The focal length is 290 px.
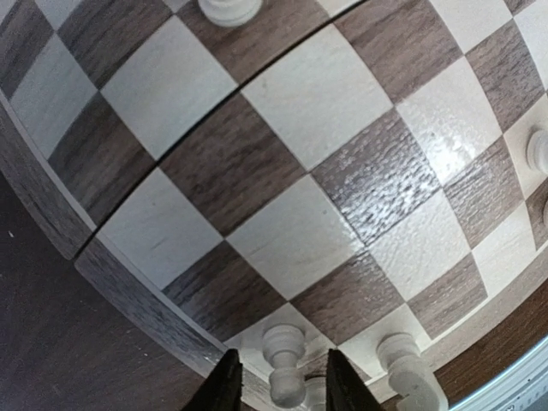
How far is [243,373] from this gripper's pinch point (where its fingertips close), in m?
0.022

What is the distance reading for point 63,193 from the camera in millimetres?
76

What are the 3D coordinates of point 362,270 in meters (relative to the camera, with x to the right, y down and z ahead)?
(0.026, 0.018, 0.089)

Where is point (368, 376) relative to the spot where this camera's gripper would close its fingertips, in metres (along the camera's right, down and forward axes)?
(0.036, 0.017, 0.015)

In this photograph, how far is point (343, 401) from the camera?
65 mm

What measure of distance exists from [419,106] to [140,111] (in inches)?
3.07

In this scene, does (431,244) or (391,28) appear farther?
(431,244)

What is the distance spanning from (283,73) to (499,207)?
86mm

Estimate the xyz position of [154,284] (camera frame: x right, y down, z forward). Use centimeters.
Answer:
(-4.2, 2.3, 8.8)

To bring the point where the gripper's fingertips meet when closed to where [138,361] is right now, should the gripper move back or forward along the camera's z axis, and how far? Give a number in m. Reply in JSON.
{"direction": "forward", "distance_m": 0.042}

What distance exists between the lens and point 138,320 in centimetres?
9.3

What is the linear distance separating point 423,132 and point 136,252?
0.310ft

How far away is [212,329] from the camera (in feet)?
0.311

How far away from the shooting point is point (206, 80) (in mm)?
68

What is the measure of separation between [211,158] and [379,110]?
0.047m

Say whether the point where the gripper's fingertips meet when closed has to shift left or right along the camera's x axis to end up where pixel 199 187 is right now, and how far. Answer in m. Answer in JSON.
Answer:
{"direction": "left", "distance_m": 0.024}

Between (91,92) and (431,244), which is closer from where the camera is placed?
(91,92)

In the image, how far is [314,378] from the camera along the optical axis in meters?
0.105

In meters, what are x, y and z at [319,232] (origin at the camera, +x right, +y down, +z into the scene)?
(0.011, 0.005, 0.084)

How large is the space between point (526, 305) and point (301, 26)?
0.658ft

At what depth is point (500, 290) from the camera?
97 mm

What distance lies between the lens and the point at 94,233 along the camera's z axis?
0.266 ft

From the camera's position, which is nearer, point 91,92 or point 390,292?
point 91,92

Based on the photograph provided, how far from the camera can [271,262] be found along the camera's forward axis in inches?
3.39
